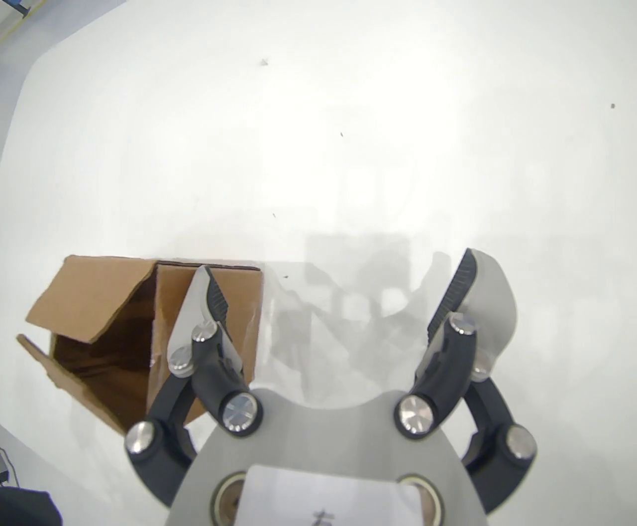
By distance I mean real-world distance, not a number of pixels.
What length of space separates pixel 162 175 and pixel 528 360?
1.023ft

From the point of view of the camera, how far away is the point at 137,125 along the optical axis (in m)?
0.240

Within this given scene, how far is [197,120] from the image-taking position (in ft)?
0.708

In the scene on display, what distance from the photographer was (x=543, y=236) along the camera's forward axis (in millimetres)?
134

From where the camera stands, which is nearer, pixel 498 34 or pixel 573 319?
pixel 573 319

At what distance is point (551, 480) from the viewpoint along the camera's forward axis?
119mm

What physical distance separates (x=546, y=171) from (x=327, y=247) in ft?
0.456

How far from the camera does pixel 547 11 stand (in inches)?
5.69

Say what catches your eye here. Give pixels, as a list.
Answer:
- cropped label (328, 498)

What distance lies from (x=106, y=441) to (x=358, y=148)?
13.63 inches

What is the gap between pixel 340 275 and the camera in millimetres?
164

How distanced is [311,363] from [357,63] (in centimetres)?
22.3

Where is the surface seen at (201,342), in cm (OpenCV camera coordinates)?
(-3.9, 2.7, 7.5)

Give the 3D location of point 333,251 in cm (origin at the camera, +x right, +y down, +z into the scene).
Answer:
(0.8, -0.3, 16.7)

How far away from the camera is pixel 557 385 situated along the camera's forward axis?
12.4 centimetres

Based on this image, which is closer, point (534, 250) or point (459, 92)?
point (534, 250)

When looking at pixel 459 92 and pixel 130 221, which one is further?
pixel 130 221

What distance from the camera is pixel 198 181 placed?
20.7 centimetres
